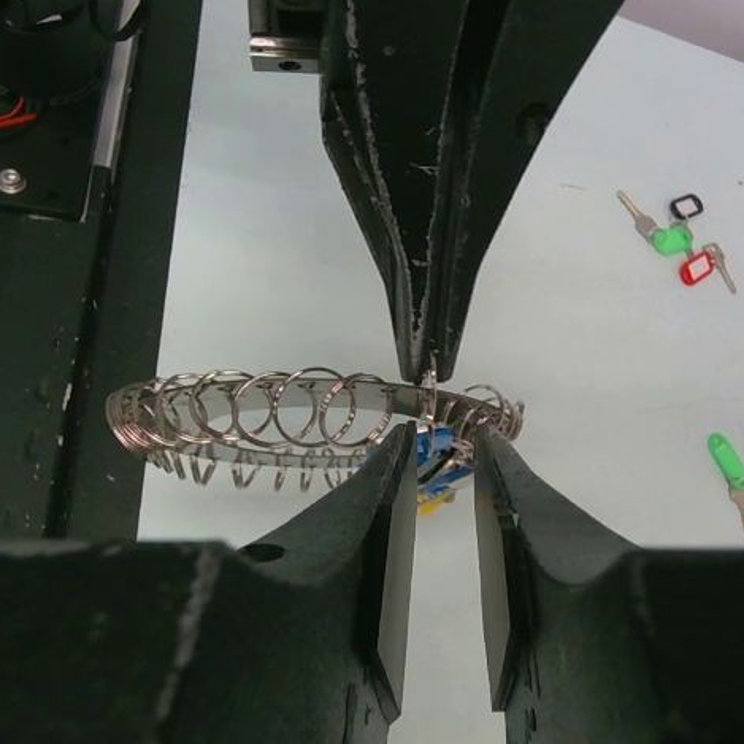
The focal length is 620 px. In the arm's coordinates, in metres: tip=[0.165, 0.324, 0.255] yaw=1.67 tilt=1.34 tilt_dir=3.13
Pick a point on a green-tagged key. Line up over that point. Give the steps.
Green-tagged key: pixel (725, 457)
Spot straight below the gripper: (283, 560)
Gap right in the picture ≈ 0.336 m
Gap up in the picture ≈ 0.092 m
Picture right, in the arm's axes = (cos(yaw), sin(yaw)) = (cos(1.67), sin(1.67)) = (-0.099, 0.995)
Picture up, in the arm's axes = (-sin(yaw), cos(yaw)) = (-0.995, -0.099)
Move = gap right × picture right + gap up × picture up = 0.336 × (-0.099, 0.995) + 0.092 × (-0.995, -0.099) = (-0.125, 0.325) m
Target = tip + move = (0.165, 0.324) + (-0.125, 0.325) = (0.040, 0.649) m
Distance to move = √((-0.125)² + 0.325²) = 0.348 m
Already lined up (within 0.02 m)? 0.348 ≥ 0.02, so no
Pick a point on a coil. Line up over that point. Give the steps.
Coil: pixel (197, 422)
Spot straight below the gripper: (283, 560)
Gap right in the picture ≈ -0.057 m
Gap up in the picture ≈ 0.017 m
Picture right, in the arm's axes = (cos(yaw), sin(yaw)) = (cos(1.67), sin(1.67)) = (-0.099, 0.995)
Picture up, in the arm's axes = (-sin(yaw), cos(yaw)) = (-0.995, -0.099)
Move = gap right × picture right + gap up × picture up = -0.057 × (-0.099, 0.995) + 0.017 × (-0.995, -0.099) = (-0.011, -0.058) m
Target = tip + move = (0.165, 0.324) + (-0.011, -0.058) = (0.154, 0.266) m
Distance to move = √((-0.011)² + (-0.058)²) = 0.059 m
Already lined up (within 0.02 m)? 0.059 ≥ 0.02, so no
